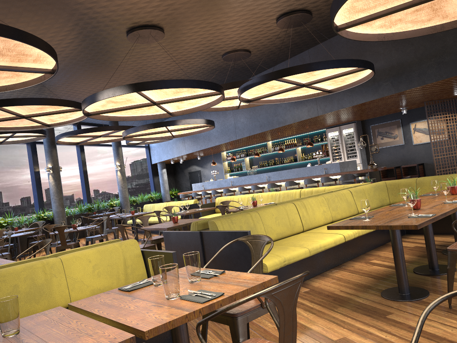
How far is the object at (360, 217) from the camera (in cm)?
411.0
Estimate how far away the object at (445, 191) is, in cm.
448.5
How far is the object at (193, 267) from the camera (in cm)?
244.9
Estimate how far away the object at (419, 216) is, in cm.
369.8
